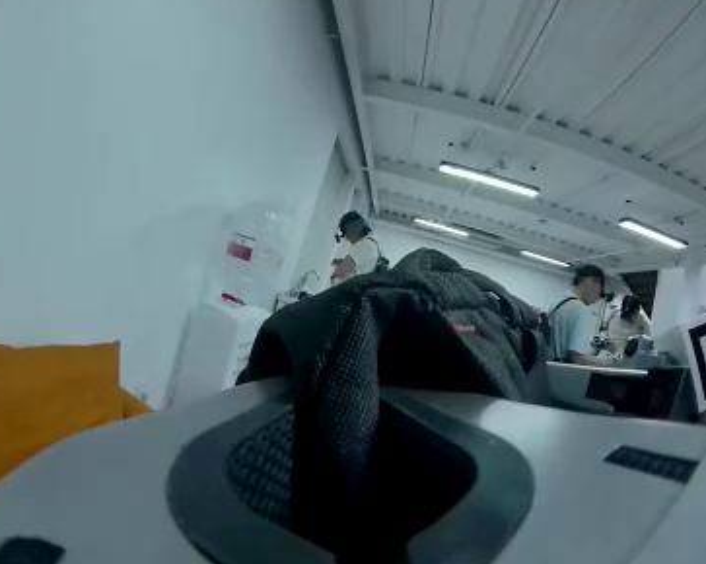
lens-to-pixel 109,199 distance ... 0.70 meters.
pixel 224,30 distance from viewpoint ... 0.83 meters.
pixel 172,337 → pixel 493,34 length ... 2.61 meters.
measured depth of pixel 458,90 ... 2.15 meters.
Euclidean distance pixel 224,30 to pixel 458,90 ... 2.09 meters.
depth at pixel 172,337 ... 1.22 meters.
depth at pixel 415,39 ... 1.70 meters.
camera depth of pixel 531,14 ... 1.17 meters.
